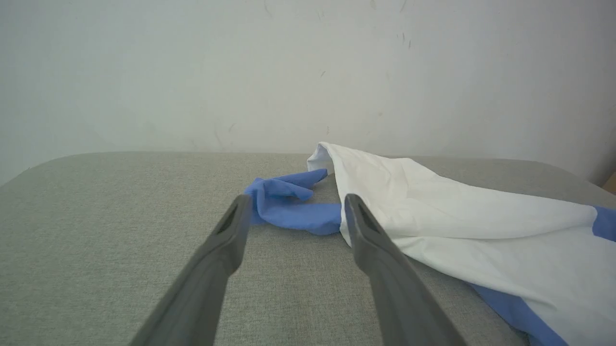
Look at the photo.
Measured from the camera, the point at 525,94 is 60.3 cm away.
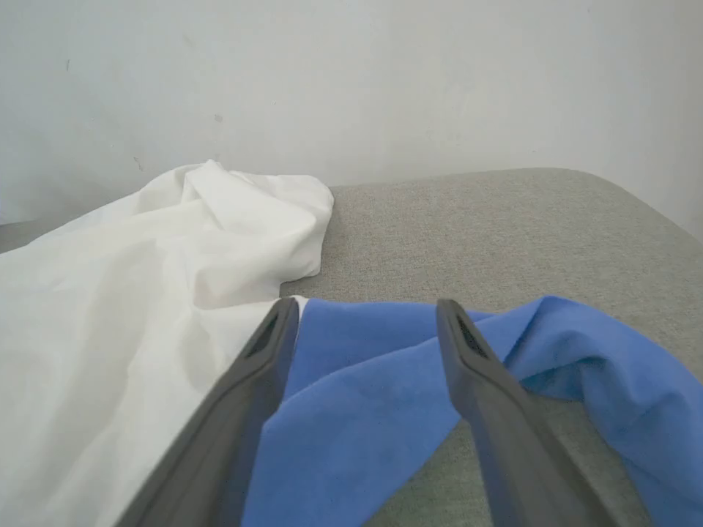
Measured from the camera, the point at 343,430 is 13.8 cm away.
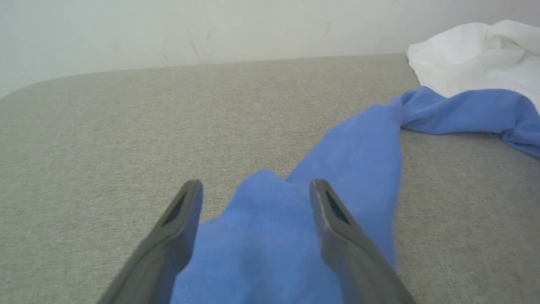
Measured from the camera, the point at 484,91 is 23.1 cm away.
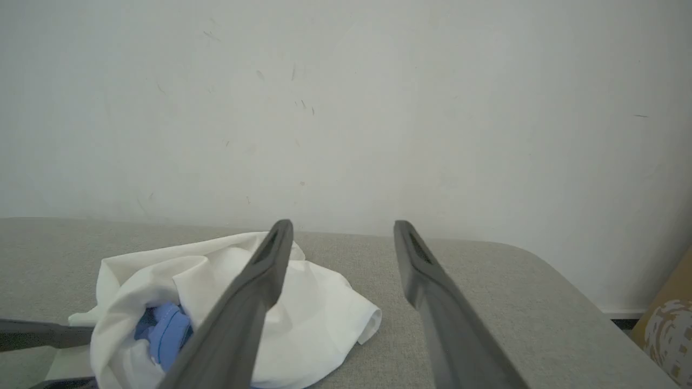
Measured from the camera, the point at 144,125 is 54.4 cm away.
